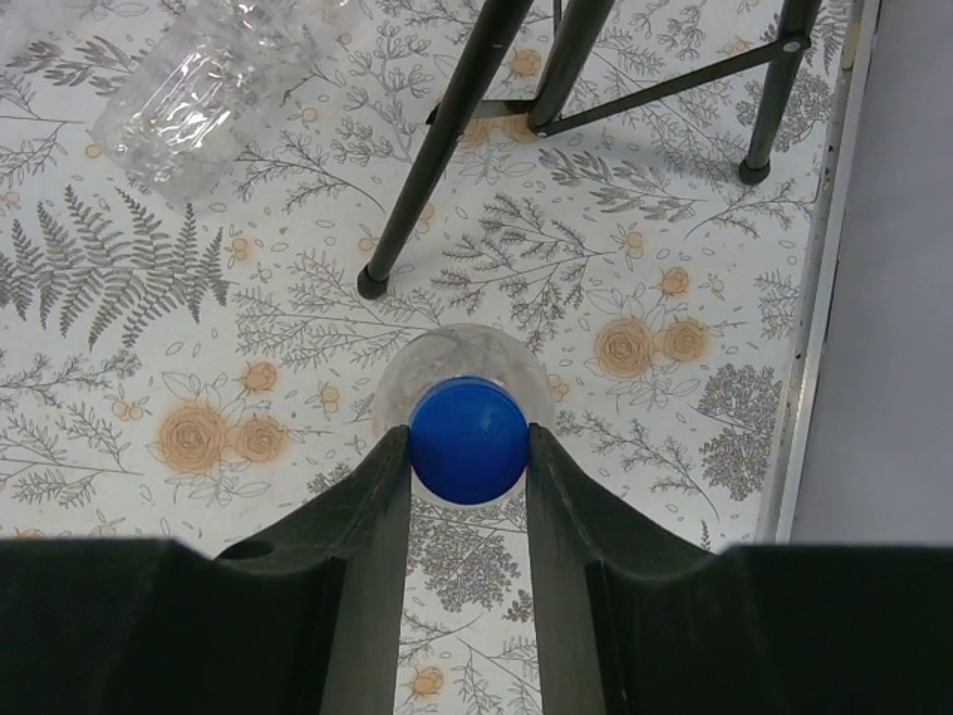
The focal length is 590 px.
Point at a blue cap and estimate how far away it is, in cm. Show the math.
Position in the image: (468, 425)
Endpoints: (469, 377), (469, 504)
Size in the image = 504 - 377 = 127 px
Actual size: about 3.0 cm
Depth = focal length * actual size / size in the image = 590 * 3.0 / 127 = 13.9 cm
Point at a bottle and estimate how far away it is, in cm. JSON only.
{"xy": [468, 388], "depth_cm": 13.7}
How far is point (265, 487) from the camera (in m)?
0.365
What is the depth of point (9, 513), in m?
0.353
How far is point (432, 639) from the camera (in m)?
0.372
